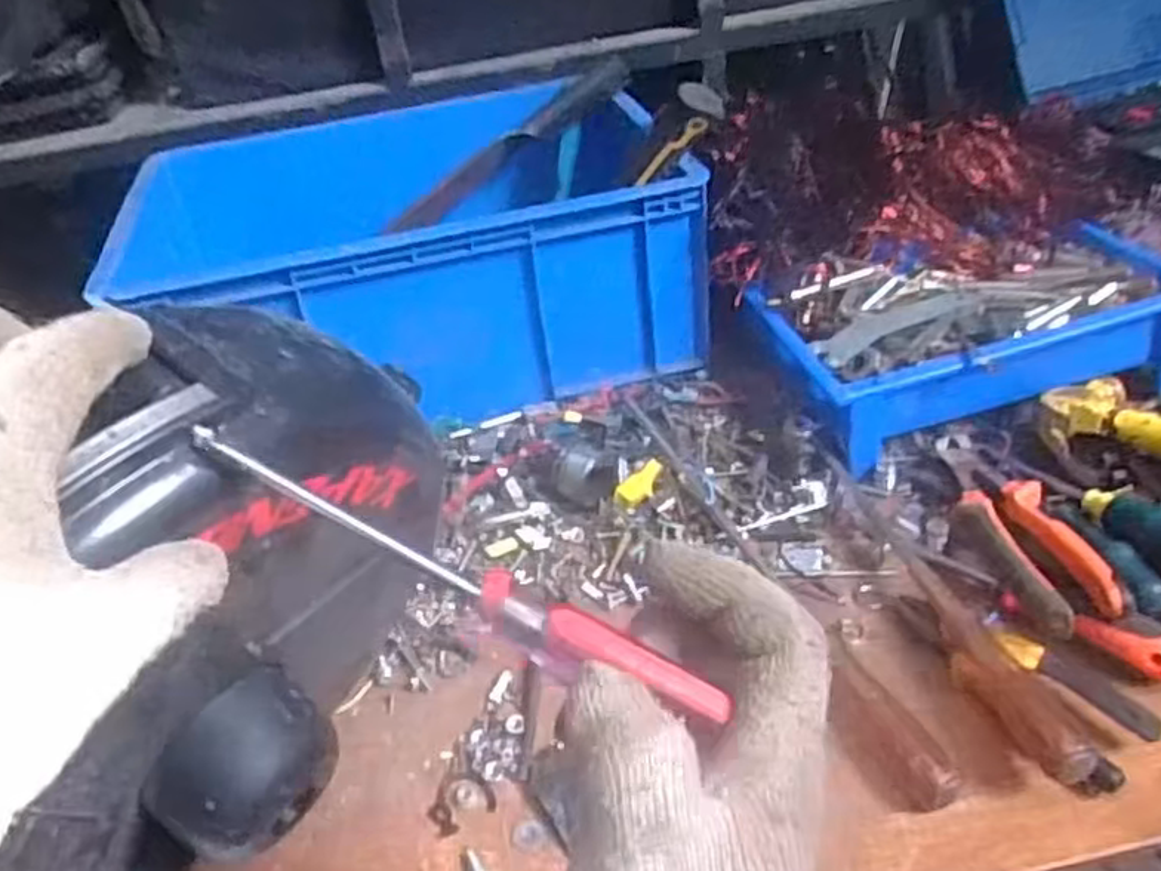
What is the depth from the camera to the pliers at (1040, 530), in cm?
62.0
